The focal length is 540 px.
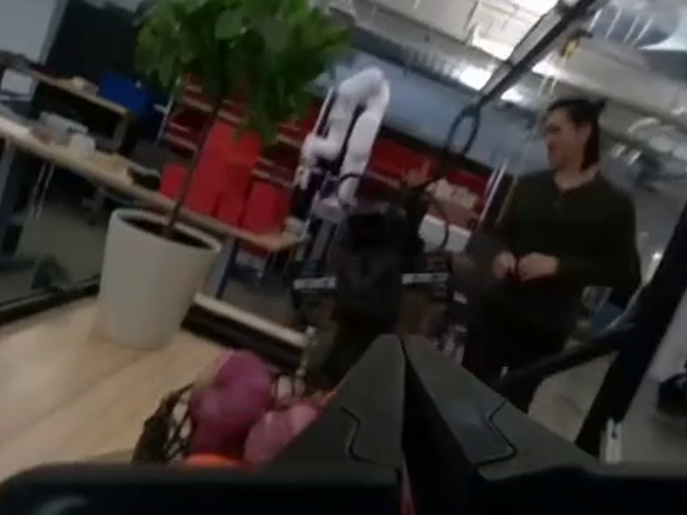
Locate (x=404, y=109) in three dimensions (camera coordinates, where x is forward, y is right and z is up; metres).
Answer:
(4.656, 0.526, 1.272)

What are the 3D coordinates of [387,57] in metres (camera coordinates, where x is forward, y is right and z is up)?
(4.591, 0.377, 1.690)

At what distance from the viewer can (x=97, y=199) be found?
158.54 inches

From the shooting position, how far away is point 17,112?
8.379 ft

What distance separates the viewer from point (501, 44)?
415.8 cm

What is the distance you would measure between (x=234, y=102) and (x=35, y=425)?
35.9 cm

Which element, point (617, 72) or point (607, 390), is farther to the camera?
point (617, 72)

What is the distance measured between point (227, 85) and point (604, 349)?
586mm

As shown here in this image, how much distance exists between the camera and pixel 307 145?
8.046 feet

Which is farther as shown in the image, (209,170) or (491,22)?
(491,22)

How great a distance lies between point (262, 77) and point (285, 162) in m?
2.951

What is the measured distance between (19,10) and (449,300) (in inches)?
183.28

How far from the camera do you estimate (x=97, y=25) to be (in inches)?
159.30

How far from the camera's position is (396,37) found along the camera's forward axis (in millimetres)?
4364

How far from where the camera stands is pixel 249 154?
2274mm

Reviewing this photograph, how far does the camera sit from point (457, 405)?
7.4 centimetres

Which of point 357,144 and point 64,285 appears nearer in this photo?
point 64,285
